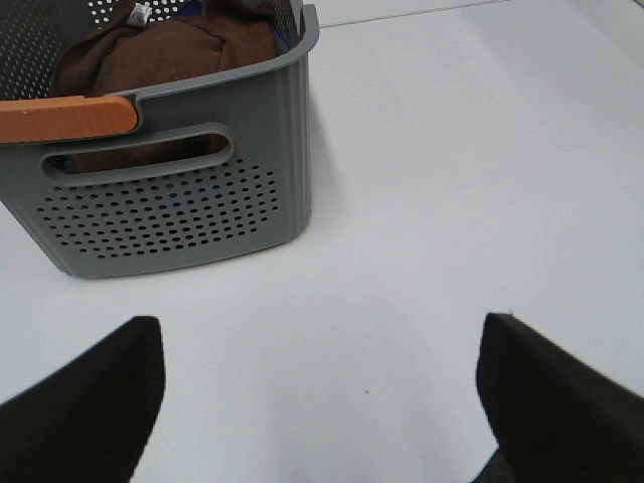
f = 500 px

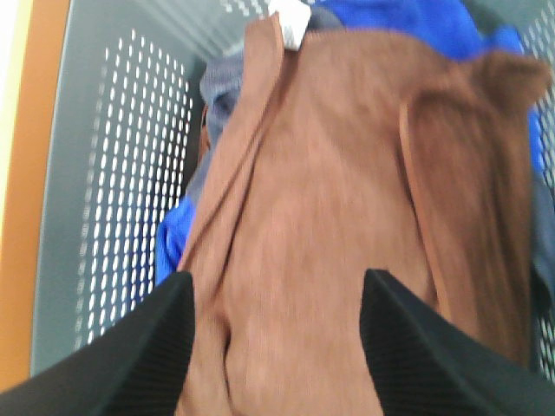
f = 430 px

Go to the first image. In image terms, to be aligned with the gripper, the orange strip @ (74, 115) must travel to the right.
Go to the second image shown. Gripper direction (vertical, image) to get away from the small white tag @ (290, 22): down.
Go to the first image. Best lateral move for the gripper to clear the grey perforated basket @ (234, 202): right.
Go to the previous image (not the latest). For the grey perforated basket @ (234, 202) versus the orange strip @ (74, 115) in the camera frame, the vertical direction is down.
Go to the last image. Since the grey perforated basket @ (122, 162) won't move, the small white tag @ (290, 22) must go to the left in the image to meet it.
